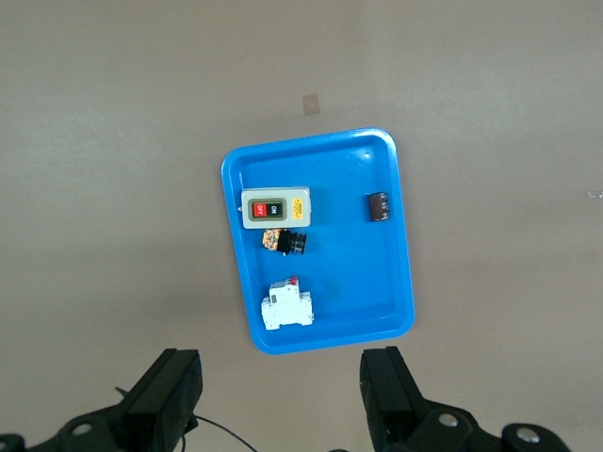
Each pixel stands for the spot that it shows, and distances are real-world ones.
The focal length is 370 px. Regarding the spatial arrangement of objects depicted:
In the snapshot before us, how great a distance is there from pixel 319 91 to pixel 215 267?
12.84 inches

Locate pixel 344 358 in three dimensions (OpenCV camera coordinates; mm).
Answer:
(69, 221, 628)

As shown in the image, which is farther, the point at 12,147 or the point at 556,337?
the point at 556,337

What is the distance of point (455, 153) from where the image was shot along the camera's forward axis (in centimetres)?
57.3

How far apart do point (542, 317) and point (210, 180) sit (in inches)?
23.62

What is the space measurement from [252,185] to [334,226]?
14.5 centimetres

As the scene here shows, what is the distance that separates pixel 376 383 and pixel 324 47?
0.516 metres

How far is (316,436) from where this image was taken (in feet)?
2.138

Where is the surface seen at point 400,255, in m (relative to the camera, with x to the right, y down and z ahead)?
(0.151, 0.040, 0.571)

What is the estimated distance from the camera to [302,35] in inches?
21.47

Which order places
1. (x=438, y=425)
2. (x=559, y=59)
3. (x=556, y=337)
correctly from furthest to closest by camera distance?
(x=556, y=337) → (x=559, y=59) → (x=438, y=425)

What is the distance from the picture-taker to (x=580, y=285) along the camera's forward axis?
0.607 m

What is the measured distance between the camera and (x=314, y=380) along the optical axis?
2.082 ft

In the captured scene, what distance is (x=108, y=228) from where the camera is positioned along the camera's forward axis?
59.2 centimetres

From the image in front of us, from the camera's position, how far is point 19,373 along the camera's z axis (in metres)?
0.632

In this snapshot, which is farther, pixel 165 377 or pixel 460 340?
pixel 460 340

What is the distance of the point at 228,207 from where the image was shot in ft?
1.828

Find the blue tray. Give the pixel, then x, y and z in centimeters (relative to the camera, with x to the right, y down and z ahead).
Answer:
[377,301], at (12.2, 12.0, 61.0)
